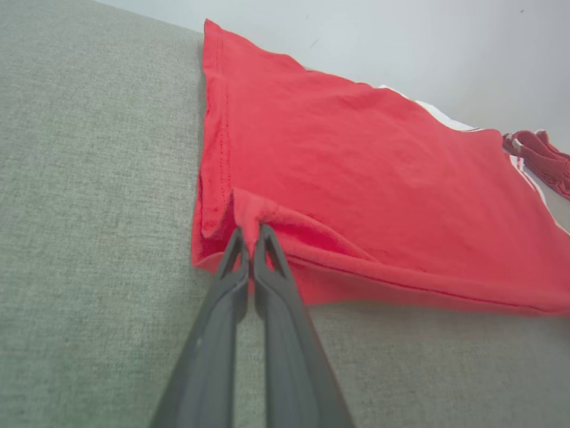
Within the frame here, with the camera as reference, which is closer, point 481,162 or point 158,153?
point 158,153

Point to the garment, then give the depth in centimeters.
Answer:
(372, 178), 25.0 centimeters

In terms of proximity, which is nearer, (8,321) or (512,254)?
(8,321)

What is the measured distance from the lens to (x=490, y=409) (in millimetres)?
171

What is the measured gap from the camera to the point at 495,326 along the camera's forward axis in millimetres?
207

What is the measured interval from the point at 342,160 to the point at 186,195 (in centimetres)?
14.0

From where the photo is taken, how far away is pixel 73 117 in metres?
0.160

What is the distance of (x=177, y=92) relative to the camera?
21.8 cm

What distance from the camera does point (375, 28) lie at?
0.586 m

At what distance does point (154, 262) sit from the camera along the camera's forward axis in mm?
131

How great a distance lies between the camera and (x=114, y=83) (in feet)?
0.639

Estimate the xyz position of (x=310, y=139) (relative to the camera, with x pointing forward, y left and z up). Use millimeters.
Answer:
(251, -21, 63)

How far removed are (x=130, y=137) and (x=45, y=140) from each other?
4.5 cm

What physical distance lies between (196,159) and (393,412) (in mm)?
177

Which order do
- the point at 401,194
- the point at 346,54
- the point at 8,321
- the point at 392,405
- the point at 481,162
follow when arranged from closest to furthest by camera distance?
the point at 8,321, the point at 392,405, the point at 401,194, the point at 481,162, the point at 346,54

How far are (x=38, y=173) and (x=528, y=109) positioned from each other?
1.056 meters

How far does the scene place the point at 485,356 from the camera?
0.620 feet

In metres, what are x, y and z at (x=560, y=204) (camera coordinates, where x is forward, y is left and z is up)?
(0.449, -0.395, 0.014)
